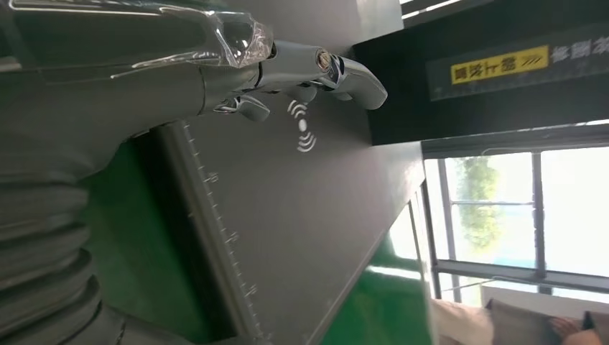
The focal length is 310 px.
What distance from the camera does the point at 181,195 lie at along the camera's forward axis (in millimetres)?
213

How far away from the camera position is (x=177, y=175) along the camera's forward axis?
0.209 metres
